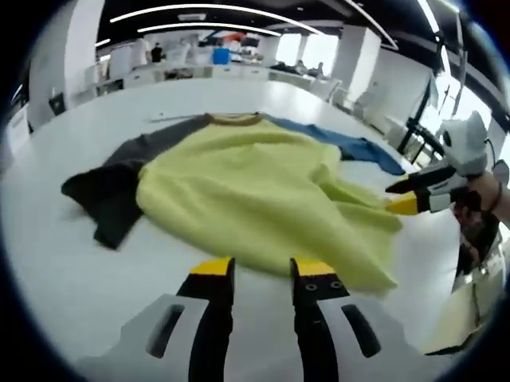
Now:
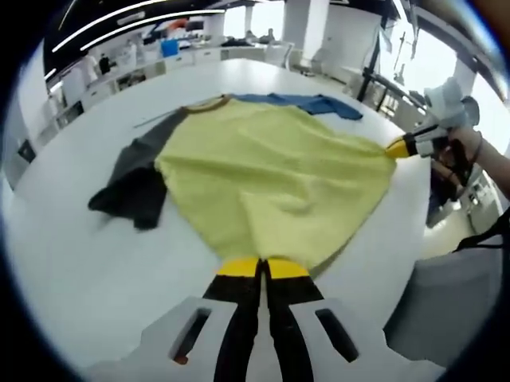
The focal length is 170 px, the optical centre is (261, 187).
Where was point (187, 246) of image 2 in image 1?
[143, 289]
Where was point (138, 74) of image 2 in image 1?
[185, 73]
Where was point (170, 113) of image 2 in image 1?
[192, 117]
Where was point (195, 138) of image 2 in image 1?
[205, 152]
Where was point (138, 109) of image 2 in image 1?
[164, 103]
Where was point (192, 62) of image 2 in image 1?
[239, 76]
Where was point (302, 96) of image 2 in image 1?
[344, 136]
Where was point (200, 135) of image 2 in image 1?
[212, 151]
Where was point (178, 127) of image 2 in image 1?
[192, 134]
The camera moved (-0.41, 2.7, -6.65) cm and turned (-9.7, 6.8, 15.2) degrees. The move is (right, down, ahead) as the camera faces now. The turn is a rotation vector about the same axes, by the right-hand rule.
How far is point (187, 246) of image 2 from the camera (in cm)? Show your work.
Match in image 1: (143, 289)
Lens distortion: too large to triangulate
Depth ≈ 16.3 cm
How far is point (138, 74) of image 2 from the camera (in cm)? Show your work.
Match in image 1: (185, 73)
Lens distortion: too large to triangulate
Depth ≈ 260.4 cm
